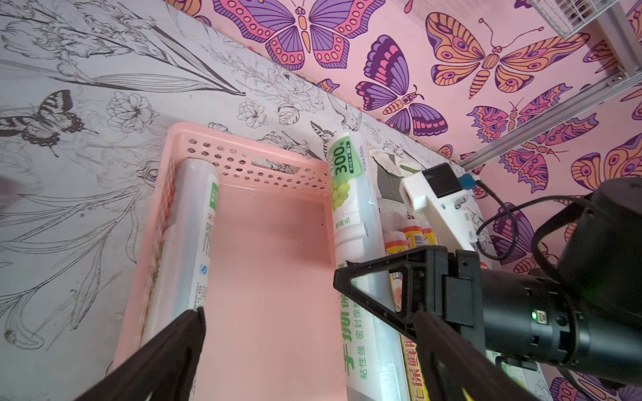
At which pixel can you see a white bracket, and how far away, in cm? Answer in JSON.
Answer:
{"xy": [437, 208], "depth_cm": 18.1}

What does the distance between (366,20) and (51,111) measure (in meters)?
0.525

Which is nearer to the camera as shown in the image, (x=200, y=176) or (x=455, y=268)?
(x=455, y=268)

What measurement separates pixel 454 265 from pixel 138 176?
334mm

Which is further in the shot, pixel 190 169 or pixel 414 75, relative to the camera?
pixel 414 75

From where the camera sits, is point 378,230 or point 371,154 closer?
point 378,230

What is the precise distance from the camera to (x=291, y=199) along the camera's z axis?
36.3cm

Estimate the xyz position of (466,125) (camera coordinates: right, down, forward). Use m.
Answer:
(0.483, -0.206, 0.694)

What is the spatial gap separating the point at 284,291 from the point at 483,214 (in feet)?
2.473

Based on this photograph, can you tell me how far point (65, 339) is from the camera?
19.0 cm

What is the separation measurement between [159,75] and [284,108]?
0.686 ft

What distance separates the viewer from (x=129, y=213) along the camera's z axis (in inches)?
9.82

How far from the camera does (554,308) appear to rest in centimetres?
15.0

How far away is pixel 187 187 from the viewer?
9.70 inches

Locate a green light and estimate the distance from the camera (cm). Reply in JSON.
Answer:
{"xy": [533, 315], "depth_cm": 14.9}

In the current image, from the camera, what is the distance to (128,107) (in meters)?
0.299

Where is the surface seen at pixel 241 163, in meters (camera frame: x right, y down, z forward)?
(-0.088, -0.040, 0.288)

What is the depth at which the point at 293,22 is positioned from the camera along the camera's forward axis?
467mm

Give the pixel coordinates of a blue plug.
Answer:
(467, 180)

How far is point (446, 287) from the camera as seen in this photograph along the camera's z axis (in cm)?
14.8
